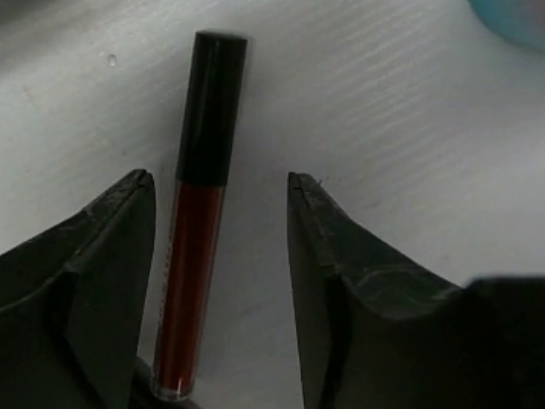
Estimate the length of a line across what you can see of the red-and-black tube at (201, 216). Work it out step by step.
Actual size ≈ 1.2 cm
Edge pixels: (174, 213), (219, 219)
Size in the image = sqrt((219 - 174)^2 + (219 - 213)^2) = 45 px
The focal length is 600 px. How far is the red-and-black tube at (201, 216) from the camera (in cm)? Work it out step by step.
Depth = focal length * actual size / size in the image = 600 * 1.2 / 45 = 16.0 cm
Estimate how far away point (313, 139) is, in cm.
16.6
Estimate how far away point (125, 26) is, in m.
0.157
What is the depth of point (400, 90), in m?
0.164
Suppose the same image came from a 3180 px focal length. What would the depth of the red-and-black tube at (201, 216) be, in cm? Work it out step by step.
Depth = focal length * actual size / size in the image = 3180 * 1.2 / 45 = 84.8 cm
